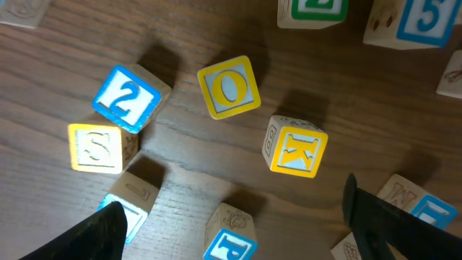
Would pushing the cube at (296, 139) toward the gripper mean moving it rightward in the camera's view? No.
If your eyes travel up the frame, which of the cube at (296, 139) or the block at (227, 79) is the final one they meet? The block.
